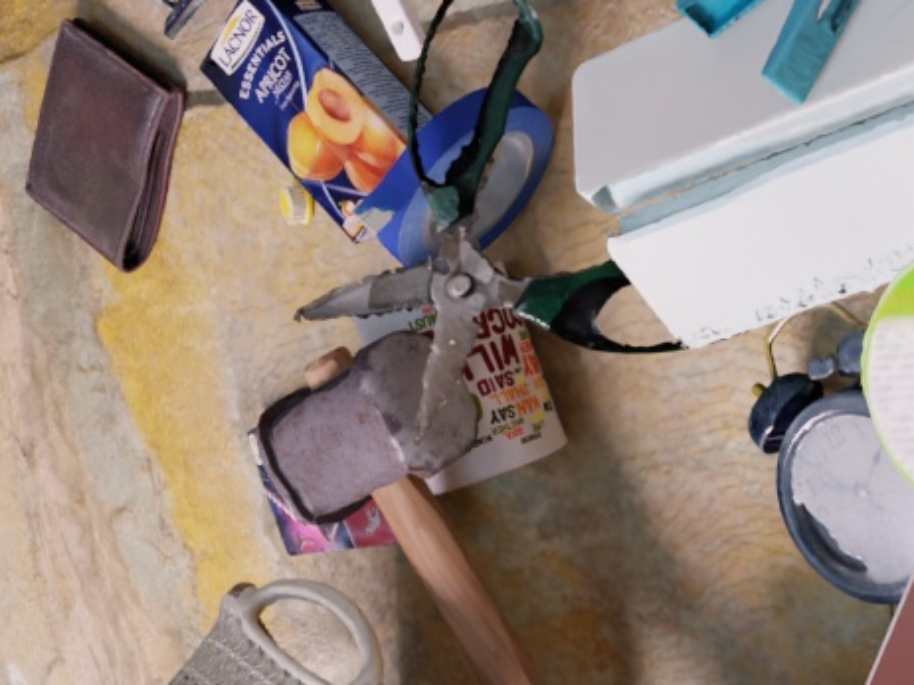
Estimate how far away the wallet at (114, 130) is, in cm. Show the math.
Edges: (64, 21), (135, 270)
Actual span: about 14.9 cm
Apparent span = sqrt((135 - 64)^2 + (270 - 21)^2) = 259 px
Focal length: about 1820 px
Distance from the camera = focal length * actual span / apparent span = 1820 * 14.9 / 259 = 104.7 cm
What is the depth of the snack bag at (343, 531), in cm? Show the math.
Edges: (248, 452), (394, 540)
Actual span: about 8.8 cm
Apparent span = sqrt((394 - 248)^2 + (540 - 452)^2) = 170 px
Distance from the camera = focal length * actual span / apparent span = 1820 * 8.8 / 170 = 94.2 cm
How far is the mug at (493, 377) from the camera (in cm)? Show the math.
Edges: (402, 312), (470, 487)
Actual span: about 8.8 cm
Apparent span = sqrt((470 - 402)^2 + (487 - 312)^2) = 188 px
Distance from the camera = focal length * actual span / apparent span = 1820 * 8.8 / 188 = 85.2 cm
